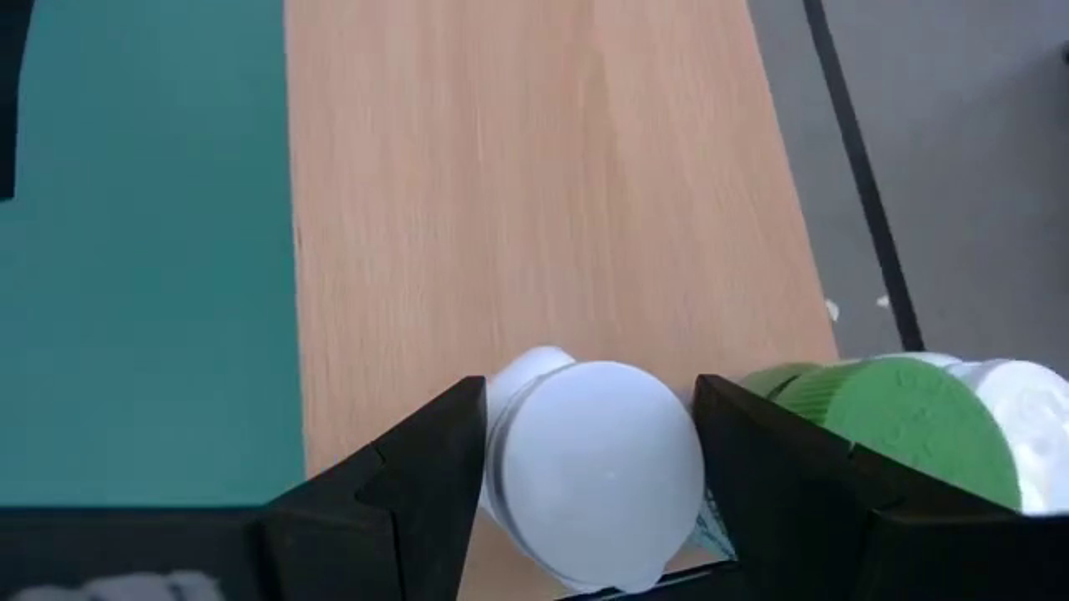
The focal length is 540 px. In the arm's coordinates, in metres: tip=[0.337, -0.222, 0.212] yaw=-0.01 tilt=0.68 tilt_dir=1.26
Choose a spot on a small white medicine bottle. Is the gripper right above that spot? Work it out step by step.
Small white medicine bottle: at (595, 468)
Going straight down, the gripper lands at: (588, 397)
Error right in the picture ~ -0.003 m
Error up in the picture ~ -0.013 m
Picture right, in the arm's axes = (cos(yaw), sin(yaw)) = (cos(-0.01), sin(-0.01)) = (1.000, -0.010)
Picture up, in the arm's axes = (-sin(yaw), cos(yaw)) = (0.010, 1.000)
Move = error right * picture right + error up * picture up = -0.003 * (1.000, -0.010) + (-0.013) * (0.010, 1.000) = (-0.003, -0.013) m
Goal = tip + move = (0.337, -0.222) + (-0.003, -0.013) = (0.334, -0.235) m
Length of the move = sqrt((-0.003)**2 + (-0.013)**2) = 0.013 m
Lined up (within 0.02 m)? 0.013 < 0.02, so yes
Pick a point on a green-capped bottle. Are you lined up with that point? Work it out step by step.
Green-capped bottle: at (896, 424)
Going straight down, the gripper lands at: (588, 397)
Error right in the picture ~ 0.050 m
Error up in the picture ~ -0.006 m
Picture right, in the arm's axes = (cos(yaw), sin(yaw)) = (cos(-0.01), sin(-0.01)) = (1.000, -0.010)
Picture up, in the arm's axes = (-sin(yaw), cos(yaw)) = (0.010, 1.000)
Move = error right * picture right + error up * picture up = 0.050 * (1.000, -0.010) + (-0.006) * (0.010, 1.000) = (0.050, -0.007) m
Goal = tip + move = (0.337, -0.222) + (0.050, -0.007) = (0.387, -0.229) m
Length of the move = sqrt(0.050**2 + (-0.007)**2) = 0.050 m
Lined up (within 0.02 m)? 0.050 >= 0.02, so no
